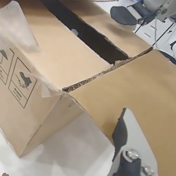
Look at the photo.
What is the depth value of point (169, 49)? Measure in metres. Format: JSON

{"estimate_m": 2.382}

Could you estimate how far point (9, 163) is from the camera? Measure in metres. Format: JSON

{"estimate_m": 0.207}

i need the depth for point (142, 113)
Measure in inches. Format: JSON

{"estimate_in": 7.2}

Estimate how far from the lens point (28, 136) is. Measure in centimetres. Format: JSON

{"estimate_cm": 18.5}

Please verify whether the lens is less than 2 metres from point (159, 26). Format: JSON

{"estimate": false}

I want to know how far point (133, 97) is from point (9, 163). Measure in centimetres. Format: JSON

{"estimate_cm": 19.1}

